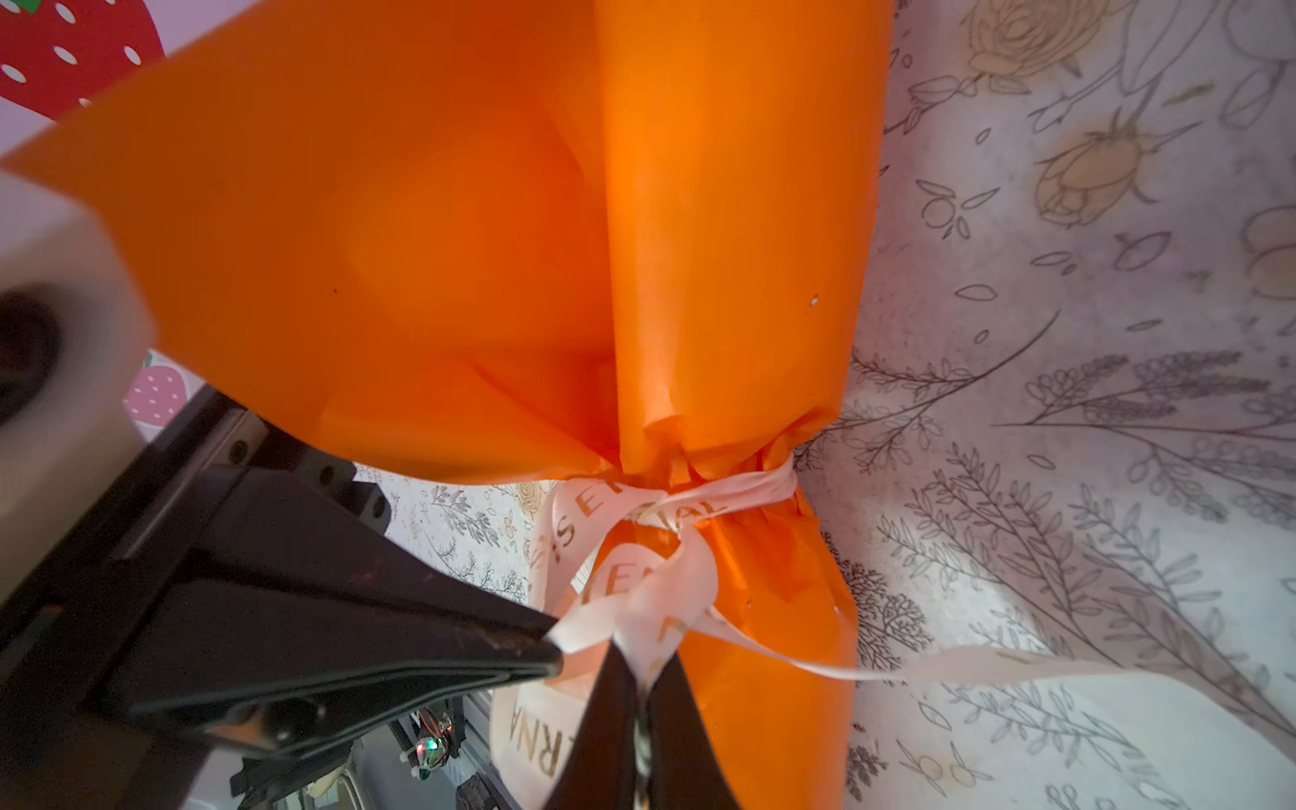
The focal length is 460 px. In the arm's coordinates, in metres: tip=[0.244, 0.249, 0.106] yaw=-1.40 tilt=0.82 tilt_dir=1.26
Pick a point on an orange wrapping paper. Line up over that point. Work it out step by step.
Orange wrapping paper: at (659, 187)
Going straight down, the gripper lands at: (707, 600)
Offset right in the image ≈ -0.006 m
Offset up in the image ≈ 0.091 m
Image right, in the arm's axes = (cos(yaw), sin(yaw)) = (cos(-1.40), sin(-1.40)) = (0.170, -0.985)
Image up, in the arm's axes = (-sin(yaw), cos(yaw)) = (0.985, 0.170)
Move = offset right · image right + offset up · image up = -0.006 · (0.170, -0.985) + 0.091 · (0.985, 0.170) = (0.089, 0.021) m
New position = tip + move = (0.244, 0.249) + (0.089, 0.021) = (0.333, 0.270) m
Length of the move = √(0.089² + 0.021²) = 0.091 m
Lined up before moving (within 0.02 m)? 0.091 ≥ 0.02, so no
